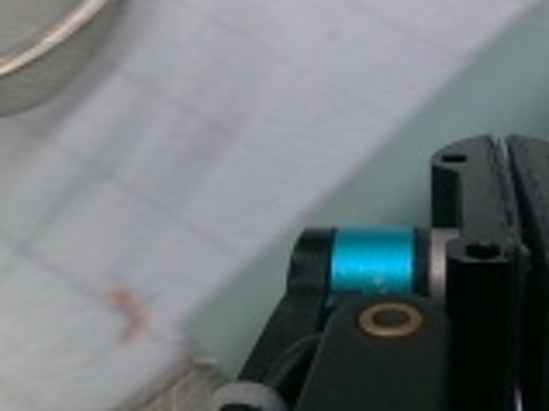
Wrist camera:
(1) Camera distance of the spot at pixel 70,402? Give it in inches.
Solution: 5.6 inches
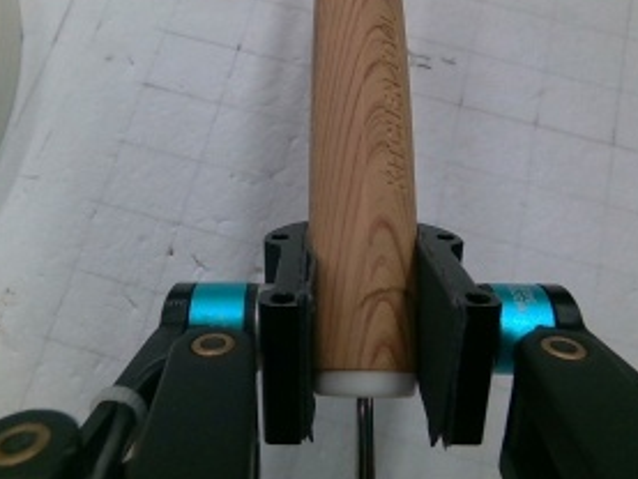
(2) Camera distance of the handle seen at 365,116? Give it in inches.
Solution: 3.3 inches
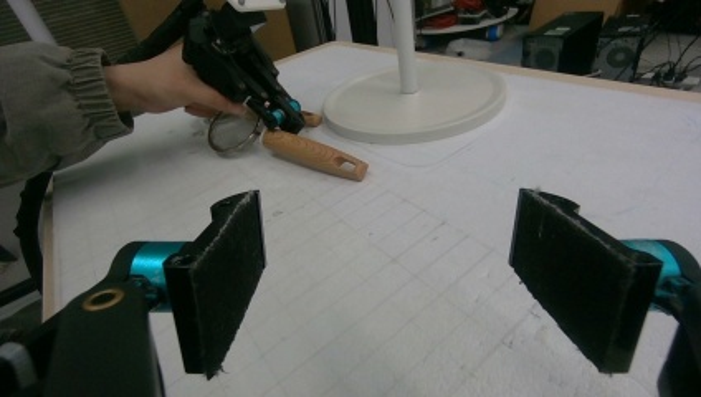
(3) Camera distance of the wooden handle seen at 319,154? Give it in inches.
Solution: 12.8 inches
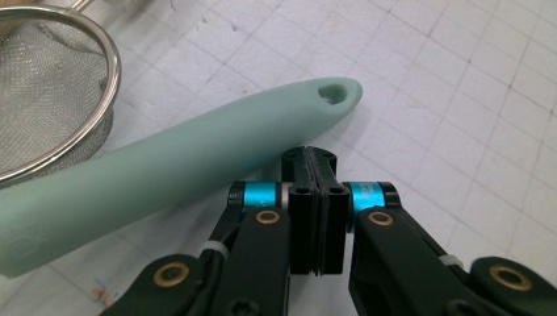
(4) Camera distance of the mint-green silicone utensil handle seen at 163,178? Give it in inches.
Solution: 3.5 inches
